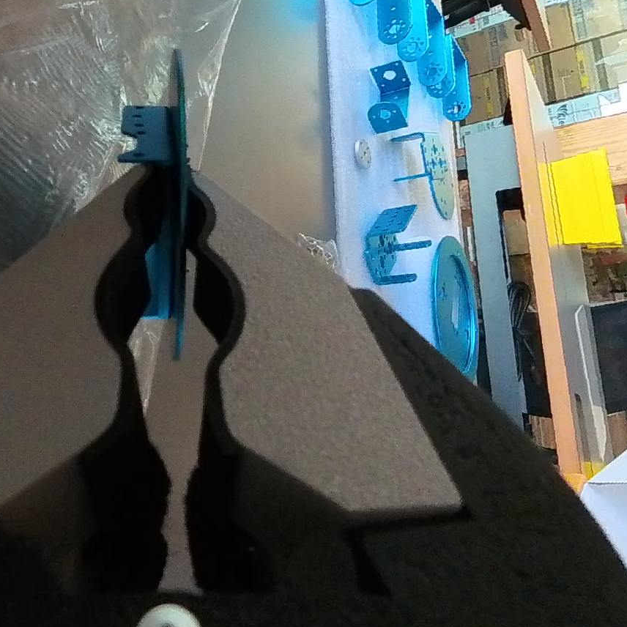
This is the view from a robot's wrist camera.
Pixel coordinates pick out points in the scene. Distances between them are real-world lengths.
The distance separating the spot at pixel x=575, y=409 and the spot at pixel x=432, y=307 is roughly 85.5cm.
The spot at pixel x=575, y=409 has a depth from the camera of 120.5cm.
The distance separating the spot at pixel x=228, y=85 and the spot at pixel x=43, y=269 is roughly 20.1cm.
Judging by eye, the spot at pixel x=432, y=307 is 44.5cm from the camera.
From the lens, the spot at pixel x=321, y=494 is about 7.0cm away.
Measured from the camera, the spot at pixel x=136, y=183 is 11.4cm away.
